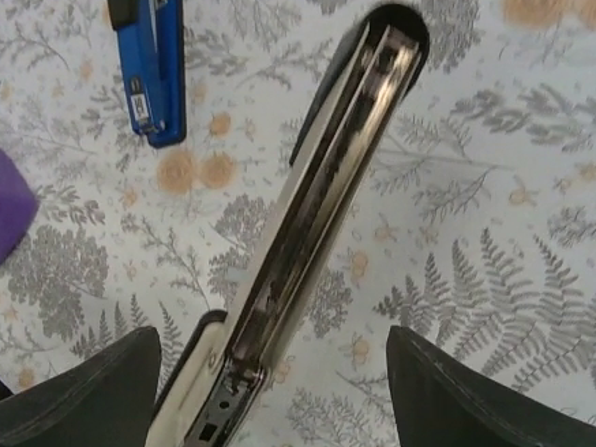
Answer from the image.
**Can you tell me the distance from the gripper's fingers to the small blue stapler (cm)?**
37.8 cm in a straight line.

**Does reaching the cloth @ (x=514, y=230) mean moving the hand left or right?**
Right.

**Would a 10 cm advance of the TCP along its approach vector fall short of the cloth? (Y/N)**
Y

